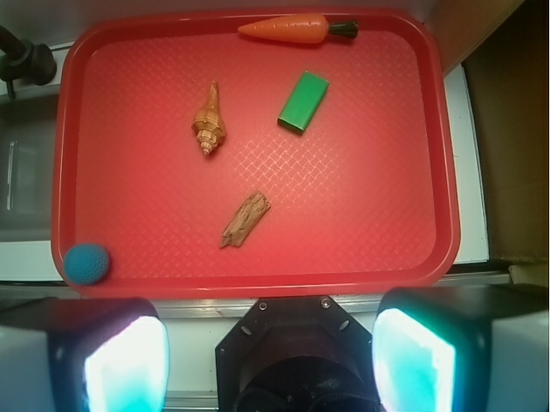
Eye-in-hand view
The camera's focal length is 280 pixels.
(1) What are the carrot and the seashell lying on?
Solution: A red tray
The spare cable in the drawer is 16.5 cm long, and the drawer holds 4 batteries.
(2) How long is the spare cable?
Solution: The spare cable is 16.5 cm long.
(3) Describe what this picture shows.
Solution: A robot gripper is above a red tray that holds a toy carrot, a seashell, a green block and a piece of wood, with a blue ball at the tray's lower left corner.
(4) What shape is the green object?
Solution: A rectangular block
(5) how far away is point (x=515, y=154) from the camera in this shot
Solution: 24.5 cm
